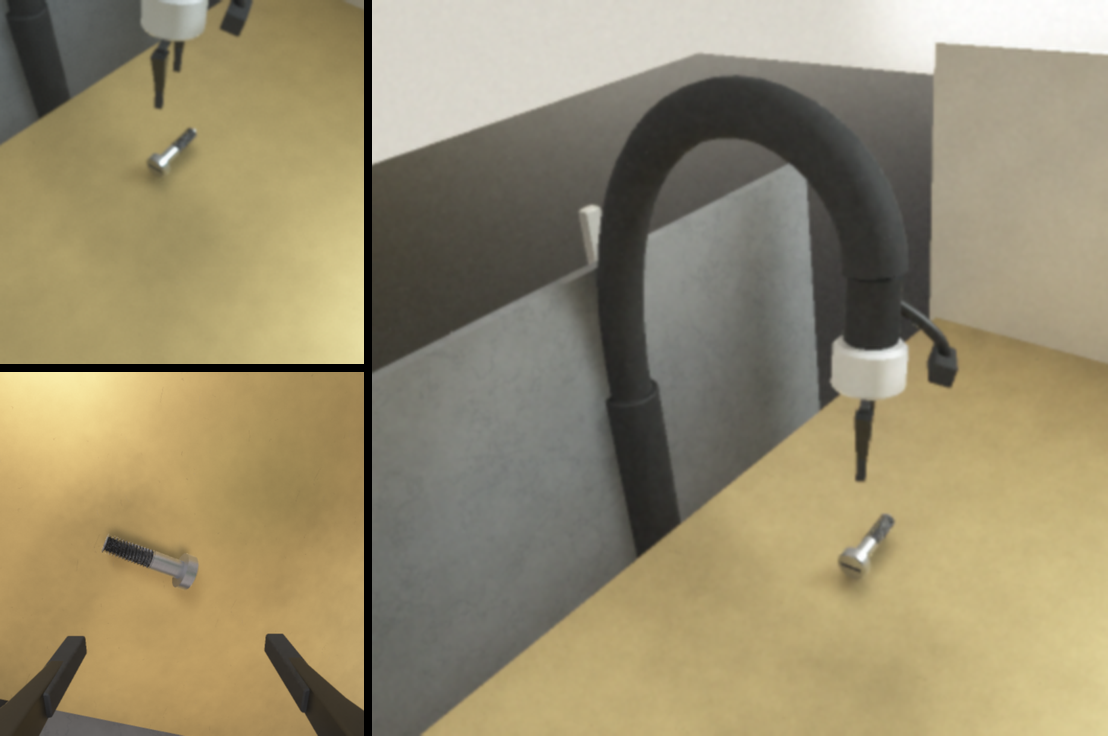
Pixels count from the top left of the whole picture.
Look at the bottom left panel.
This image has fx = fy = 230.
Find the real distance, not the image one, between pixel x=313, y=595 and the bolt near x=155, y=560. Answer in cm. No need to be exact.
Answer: Close to 23cm.
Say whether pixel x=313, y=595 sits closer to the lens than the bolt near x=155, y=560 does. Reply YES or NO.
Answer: NO
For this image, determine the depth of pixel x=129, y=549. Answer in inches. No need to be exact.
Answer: Depth: 8in.
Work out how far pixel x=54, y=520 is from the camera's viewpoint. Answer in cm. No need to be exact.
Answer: The camera is 22cm from pixel x=54, y=520.
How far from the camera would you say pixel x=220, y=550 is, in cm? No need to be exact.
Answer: It's about 27cm away.
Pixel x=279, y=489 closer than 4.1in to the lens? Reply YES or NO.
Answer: NO
